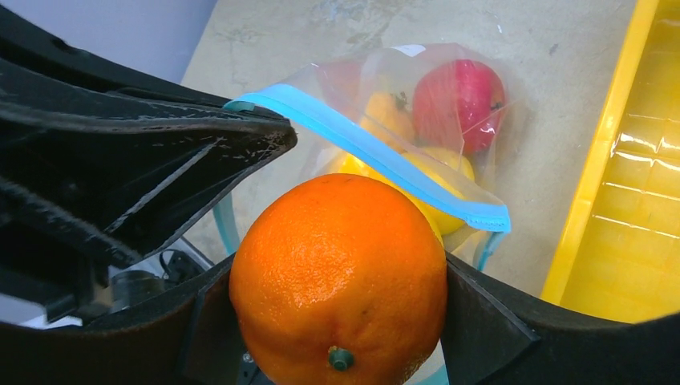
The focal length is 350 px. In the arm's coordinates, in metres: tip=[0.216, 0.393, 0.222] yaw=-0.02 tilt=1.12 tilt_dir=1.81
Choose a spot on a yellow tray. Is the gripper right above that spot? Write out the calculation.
Yellow tray: pixel (613, 281)
Going straight down, the gripper lands at: (341, 258)
Error right in the picture: about 0.126 m
Error up in the picture: about -0.010 m
Picture right, in the arm's axes = (cos(yaw), sin(yaw)) = (cos(-0.02), sin(-0.02)) = (1.000, -0.020)
Picture up, in the arm's axes = (-sin(yaw), cos(yaw)) = (0.020, 1.000)
Move = error right * picture right + error up * picture up = 0.126 * (1.000, -0.020) + (-0.010) * (0.020, 1.000) = (0.126, -0.013) m
Target = tip + move = (0.216, 0.393) + (0.126, -0.013) = (0.342, 0.380) m
Length of the move = sqrt(0.126^2 + (-0.013)^2) = 0.127 m
Lined up (within 0.02 m)? 0.127 >= 0.02, so no
